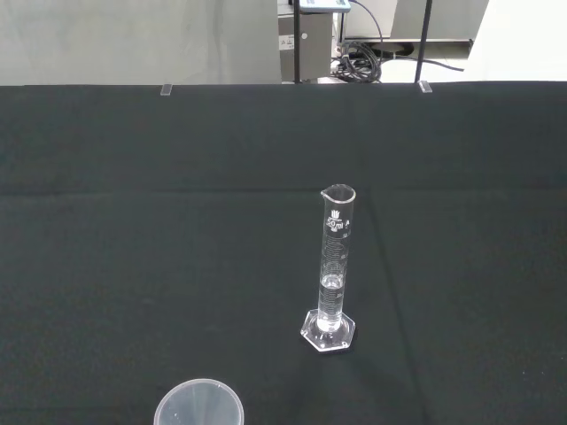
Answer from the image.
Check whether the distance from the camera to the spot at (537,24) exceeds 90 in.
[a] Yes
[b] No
b

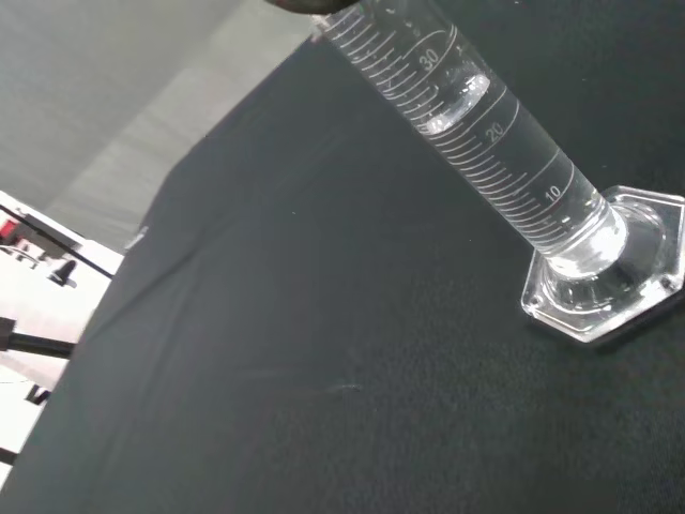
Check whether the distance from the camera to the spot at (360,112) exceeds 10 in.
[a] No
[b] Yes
b

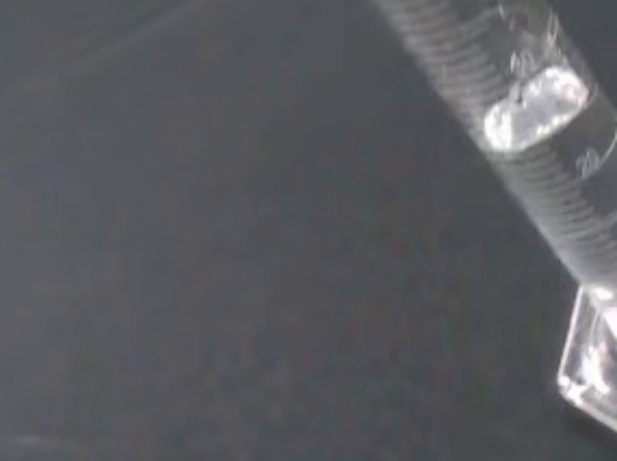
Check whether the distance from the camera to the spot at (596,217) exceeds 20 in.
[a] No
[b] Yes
a

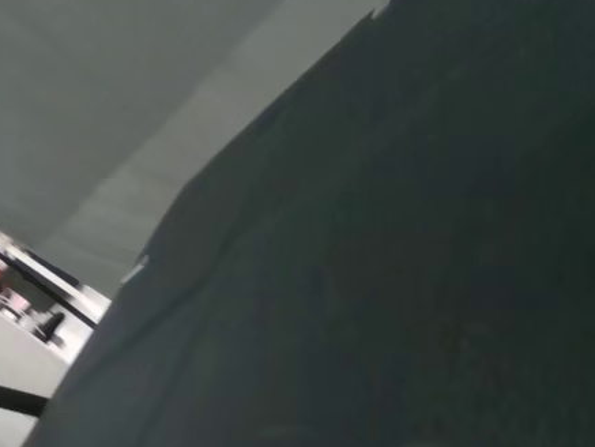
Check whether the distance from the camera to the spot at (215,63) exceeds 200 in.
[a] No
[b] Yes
a

